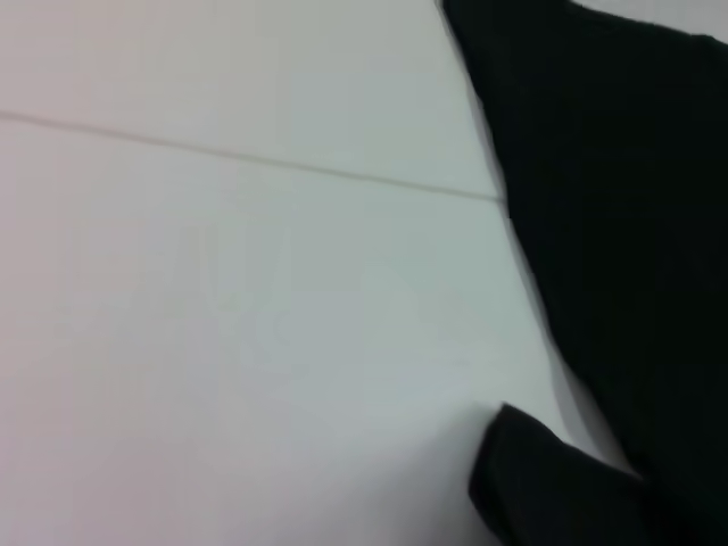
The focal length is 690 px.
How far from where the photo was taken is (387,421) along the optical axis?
0.264m

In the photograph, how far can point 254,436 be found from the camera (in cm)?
24.3

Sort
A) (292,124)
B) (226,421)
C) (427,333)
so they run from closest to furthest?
(226,421)
(427,333)
(292,124)

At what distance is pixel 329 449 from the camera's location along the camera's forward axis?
24.9 centimetres

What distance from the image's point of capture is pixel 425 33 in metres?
0.457

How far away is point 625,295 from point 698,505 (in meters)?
0.105

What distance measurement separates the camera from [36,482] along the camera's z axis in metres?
0.213

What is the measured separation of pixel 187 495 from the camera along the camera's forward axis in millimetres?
223

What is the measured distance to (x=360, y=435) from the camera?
25.6 cm

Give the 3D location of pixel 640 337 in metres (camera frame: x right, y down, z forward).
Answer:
(0.132, 0.028, 0.325)

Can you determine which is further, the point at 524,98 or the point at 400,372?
the point at 524,98

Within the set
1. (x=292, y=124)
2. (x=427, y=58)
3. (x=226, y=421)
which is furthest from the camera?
(x=427, y=58)

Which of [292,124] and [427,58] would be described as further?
[427,58]

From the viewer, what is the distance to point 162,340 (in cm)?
25.7

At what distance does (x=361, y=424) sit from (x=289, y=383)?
0.031 metres

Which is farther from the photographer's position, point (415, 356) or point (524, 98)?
point (524, 98)

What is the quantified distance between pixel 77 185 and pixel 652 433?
0.857 ft

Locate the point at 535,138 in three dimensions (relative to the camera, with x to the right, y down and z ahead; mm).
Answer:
(103, -80, 402)

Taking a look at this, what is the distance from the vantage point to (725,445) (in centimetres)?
29.2

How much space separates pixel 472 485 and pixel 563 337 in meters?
0.096

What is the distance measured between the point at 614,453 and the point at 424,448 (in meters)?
0.085

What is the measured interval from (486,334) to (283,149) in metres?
0.135

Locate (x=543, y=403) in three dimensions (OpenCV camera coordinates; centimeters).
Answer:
(7.8, 5.3, 29.2)
